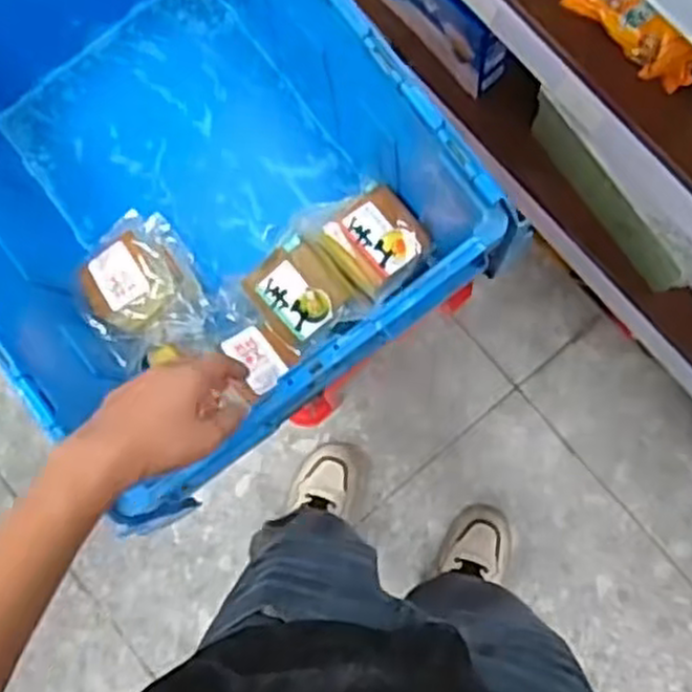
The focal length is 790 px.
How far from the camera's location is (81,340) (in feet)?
2.61

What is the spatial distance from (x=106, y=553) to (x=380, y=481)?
19.84 inches

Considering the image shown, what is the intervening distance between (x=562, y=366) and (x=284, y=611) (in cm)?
87.4

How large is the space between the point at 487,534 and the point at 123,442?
3.002 feet

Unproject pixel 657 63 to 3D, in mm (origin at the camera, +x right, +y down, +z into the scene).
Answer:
(343, -307, 859)

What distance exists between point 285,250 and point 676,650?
0.97m

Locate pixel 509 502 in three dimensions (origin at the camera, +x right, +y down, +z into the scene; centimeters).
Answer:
(28.9, 27.7, 137.7)

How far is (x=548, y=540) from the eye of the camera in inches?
53.38

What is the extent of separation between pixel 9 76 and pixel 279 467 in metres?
0.73

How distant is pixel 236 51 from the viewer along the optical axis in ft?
3.27

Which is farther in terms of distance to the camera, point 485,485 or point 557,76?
point 485,485

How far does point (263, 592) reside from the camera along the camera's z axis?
0.63m

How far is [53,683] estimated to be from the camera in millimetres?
1378

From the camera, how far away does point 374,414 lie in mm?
1400

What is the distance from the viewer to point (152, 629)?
1.39 meters

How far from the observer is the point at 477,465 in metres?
1.39

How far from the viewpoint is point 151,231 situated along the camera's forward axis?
3.044 feet

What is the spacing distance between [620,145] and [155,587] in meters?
1.04

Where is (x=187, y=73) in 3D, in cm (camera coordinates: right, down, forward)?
(-19.5, -33.7, 100.2)
